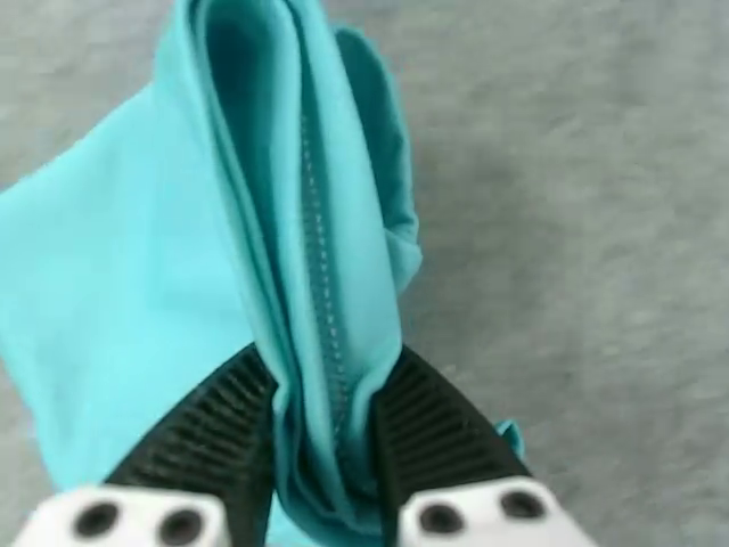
How much distance separates the camera from the surface at [557, 348]? Answer in a sentence. -> It's about 19.4 cm away.
How much distance separates the camera from the surface at [195, 432]? Answer in a sentence. -> It's about 9.1 cm away.
How much distance separates the camera from the surface at [576, 214]? Answer in a sentence. -> It's about 18.9 cm away.
How much distance separates the camera from the surface at [540, 519]? Answer in a sentence. -> It's about 7.6 cm away.
